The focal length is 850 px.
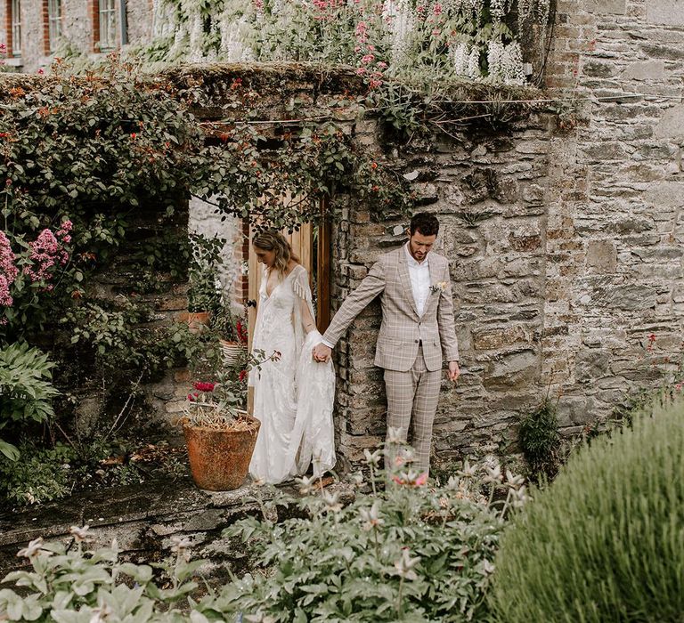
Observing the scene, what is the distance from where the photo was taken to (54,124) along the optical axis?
201 inches

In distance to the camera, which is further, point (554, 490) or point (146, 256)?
point (146, 256)

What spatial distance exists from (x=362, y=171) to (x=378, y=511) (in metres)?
2.87

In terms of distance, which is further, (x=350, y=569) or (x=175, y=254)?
(x=175, y=254)

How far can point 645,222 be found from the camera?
6.69 meters

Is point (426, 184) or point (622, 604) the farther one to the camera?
point (426, 184)

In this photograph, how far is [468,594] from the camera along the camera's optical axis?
3020 mm

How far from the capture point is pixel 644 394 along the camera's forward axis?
686 centimetres

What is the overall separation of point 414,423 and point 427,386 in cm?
29

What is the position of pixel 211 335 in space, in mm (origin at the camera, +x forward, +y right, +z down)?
(5938, -916, 166)

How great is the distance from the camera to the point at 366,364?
233 inches

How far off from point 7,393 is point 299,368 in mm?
1971

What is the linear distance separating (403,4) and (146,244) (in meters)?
2.73

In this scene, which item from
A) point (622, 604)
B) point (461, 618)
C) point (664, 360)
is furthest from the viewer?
point (664, 360)

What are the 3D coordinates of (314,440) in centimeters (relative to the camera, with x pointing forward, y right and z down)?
(593, -19, 90)

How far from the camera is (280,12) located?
7531mm

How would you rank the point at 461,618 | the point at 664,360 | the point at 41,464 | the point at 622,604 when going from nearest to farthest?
the point at 622,604 < the point at 461,618 < the point at 41,464 < the point at 664,360

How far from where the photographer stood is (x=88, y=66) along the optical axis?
5.94 m

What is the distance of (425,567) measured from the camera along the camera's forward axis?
10.5 ft

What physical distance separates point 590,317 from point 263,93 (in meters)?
3.06

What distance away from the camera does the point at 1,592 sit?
118 inches

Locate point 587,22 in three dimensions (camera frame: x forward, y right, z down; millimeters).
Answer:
(6238, 1810, -2132)

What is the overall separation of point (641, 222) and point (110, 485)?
14.6ft
